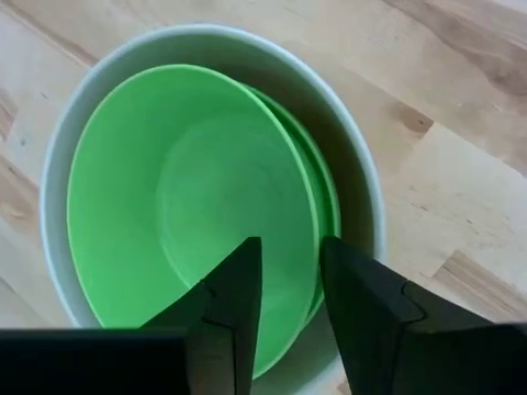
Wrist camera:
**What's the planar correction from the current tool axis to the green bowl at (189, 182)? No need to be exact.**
Left 5 cm / up 0 cm.

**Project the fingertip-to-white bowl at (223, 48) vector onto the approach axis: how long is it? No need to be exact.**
Approx. 5 cm.

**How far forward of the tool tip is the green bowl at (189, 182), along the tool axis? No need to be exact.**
Approx. 7 cm.

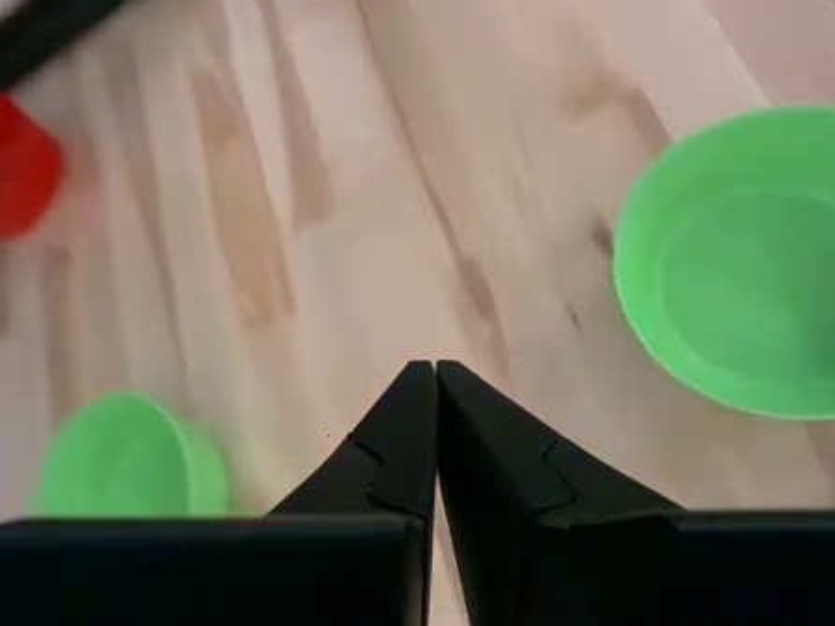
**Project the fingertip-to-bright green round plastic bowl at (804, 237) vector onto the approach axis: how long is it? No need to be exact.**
Approx. 15 cm.

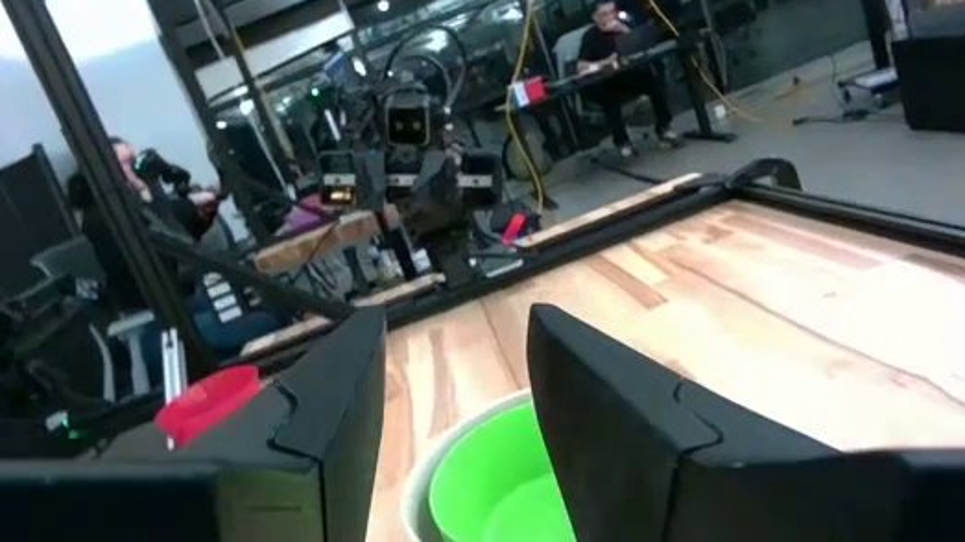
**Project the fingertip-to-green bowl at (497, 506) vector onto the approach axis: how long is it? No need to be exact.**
Approx. 17 cm.

